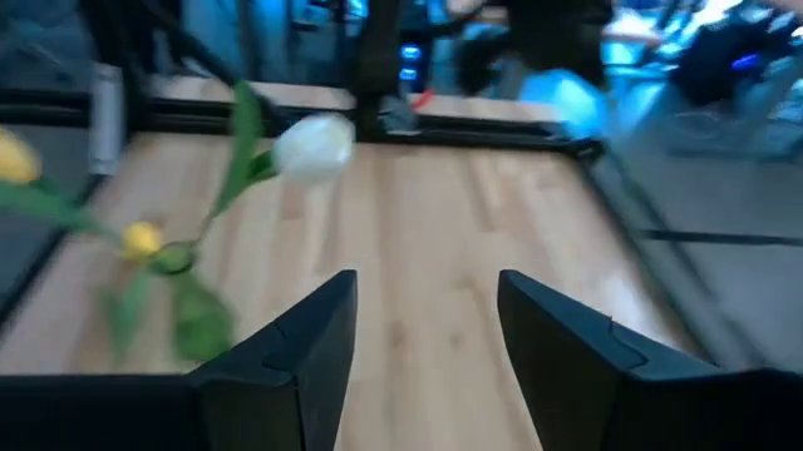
Q1. What's the left-right and up-down distance between where the gripper is pointing and the white bud (mm)? Answer in JSON. Use signs: + is left and down.
A1. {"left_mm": 51, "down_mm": -21}

Q2. please estimate depth for the white bud
[mm] Answer in JSON.
A2. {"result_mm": 186}

